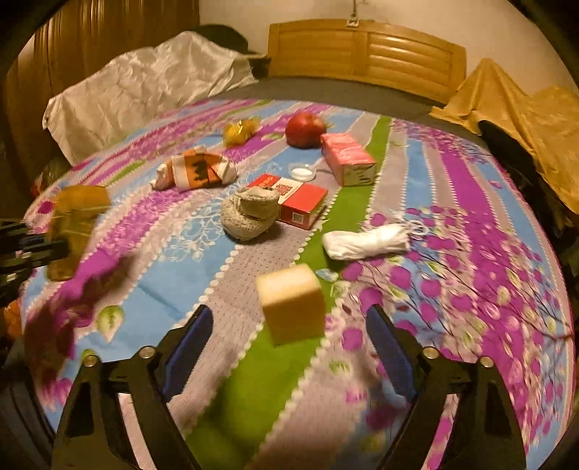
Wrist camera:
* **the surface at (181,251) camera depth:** 0.210 m
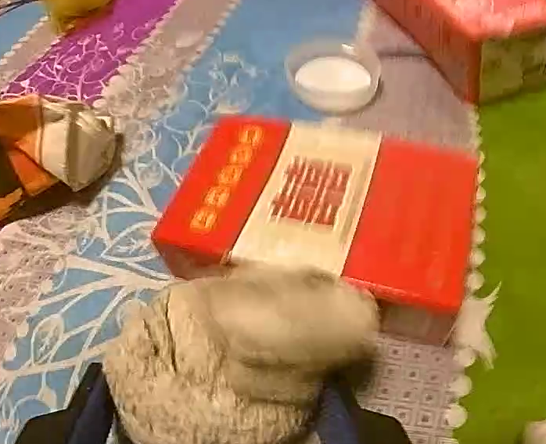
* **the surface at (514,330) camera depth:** 0.131 m
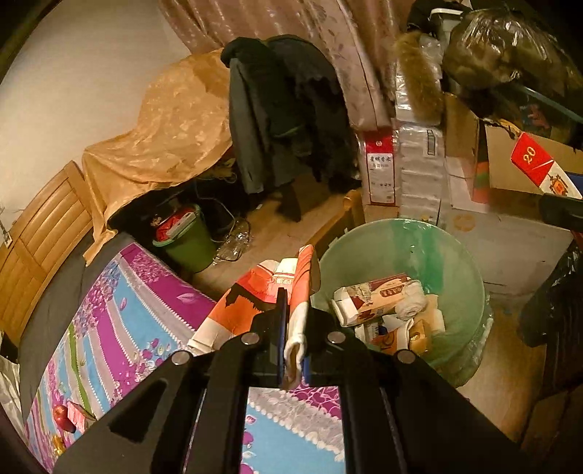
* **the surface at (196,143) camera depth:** 1.034 m
